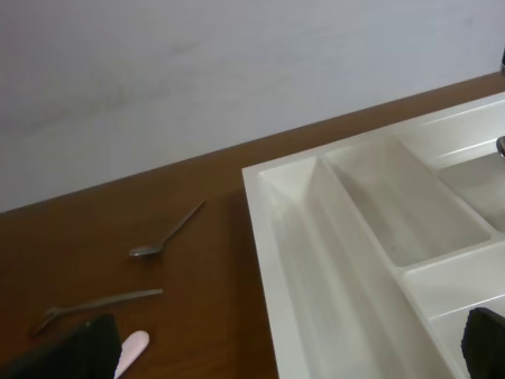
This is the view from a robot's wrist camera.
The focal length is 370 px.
Q1. Should the jaws be shifted right to match up with the metal spoon @ column 152, row 249?
A1. No.

Q2. remaining gripper advance to the metal spoon @ column 152, row 249 in millimeters?
A2. 283mm more.

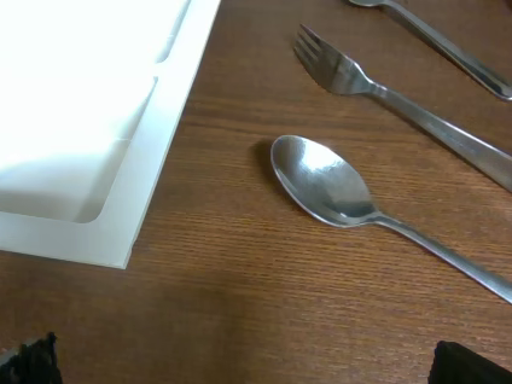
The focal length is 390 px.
Q3. Should the jaws be shifted right to match up with the metal spoon @ column 502, row 88?
A3. Yes.

Q4. remaining gripper advance to the metal spoon @ column 502, row 88 in millimeters?
A4. 206mm more.

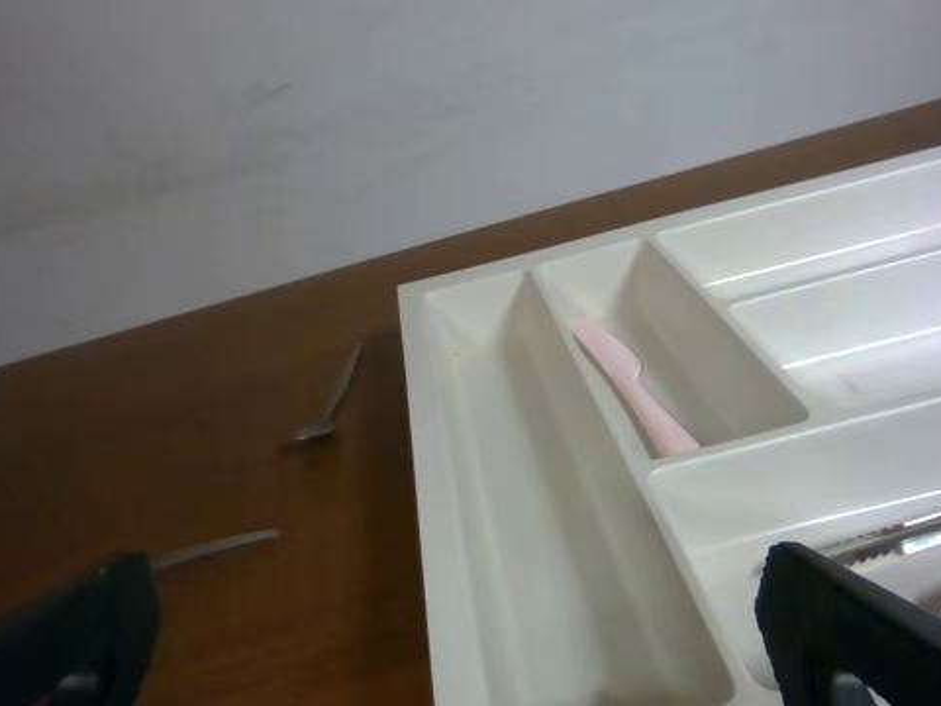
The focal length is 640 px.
Q5. Should the jaws be shifted right to match up with the tray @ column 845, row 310?
A5. Yes.

Q6. remaining gripper advance to the metal spoon @ column 314, row 432 in millimeters?
A6. 276mm more.

